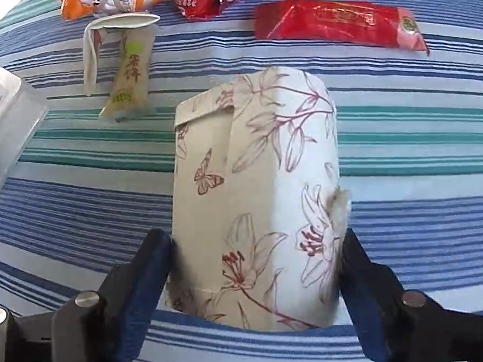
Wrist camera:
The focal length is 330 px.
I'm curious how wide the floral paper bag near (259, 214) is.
about 2.3 inches
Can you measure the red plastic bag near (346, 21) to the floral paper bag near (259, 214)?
about 6.8 inches
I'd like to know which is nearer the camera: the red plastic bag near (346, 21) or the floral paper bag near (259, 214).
the floral paper bag
